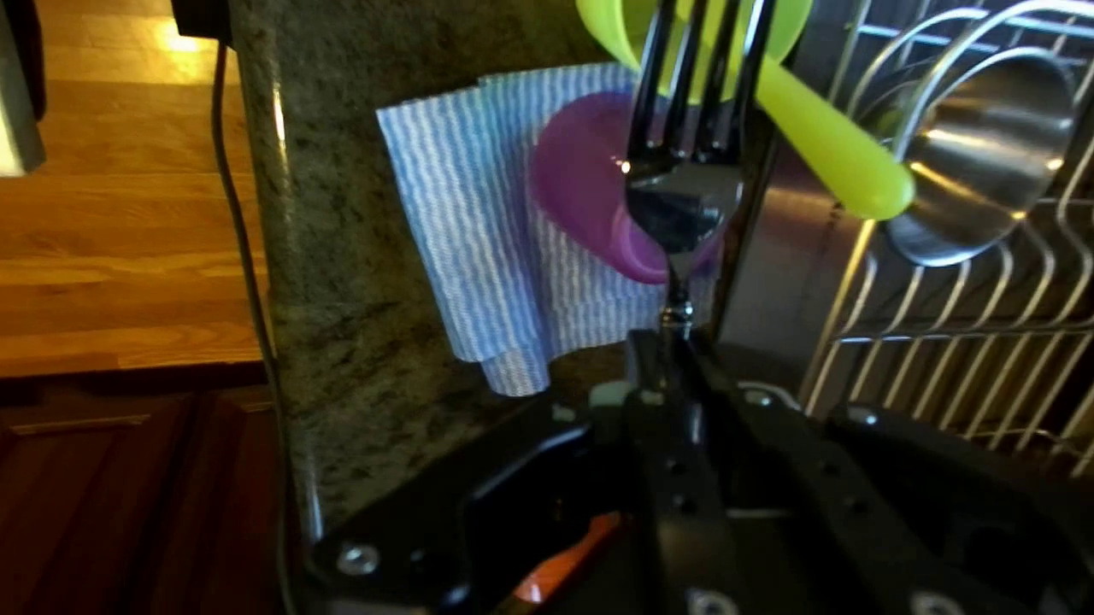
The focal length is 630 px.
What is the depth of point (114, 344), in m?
1.277
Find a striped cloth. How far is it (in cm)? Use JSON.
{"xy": [533, 301], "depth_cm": 33.4}
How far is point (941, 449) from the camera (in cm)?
11.0
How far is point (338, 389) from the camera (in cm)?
35.4
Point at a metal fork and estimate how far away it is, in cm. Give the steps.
Position in the image: (685, 184)
Endpoints: (627, 152), (740, 172)
Apparent span = sqrt((740 - 627)^2 + (172 - 152)^2) = 115 px
Physical span ≈ 2.9 cm
Depth = focal length * physical span / apparent span = 630 * 2.9 / 115 = 15.9 cm
